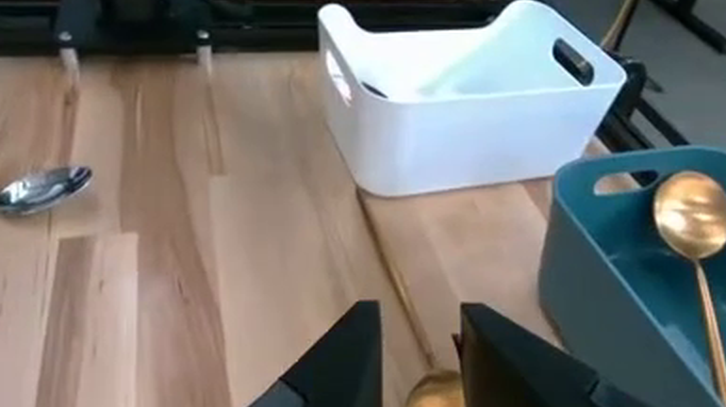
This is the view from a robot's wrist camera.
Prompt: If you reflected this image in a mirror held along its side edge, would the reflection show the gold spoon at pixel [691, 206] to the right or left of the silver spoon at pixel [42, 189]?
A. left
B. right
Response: A

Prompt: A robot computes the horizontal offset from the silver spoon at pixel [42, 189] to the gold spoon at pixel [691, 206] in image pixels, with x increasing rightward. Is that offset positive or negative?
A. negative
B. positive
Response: B

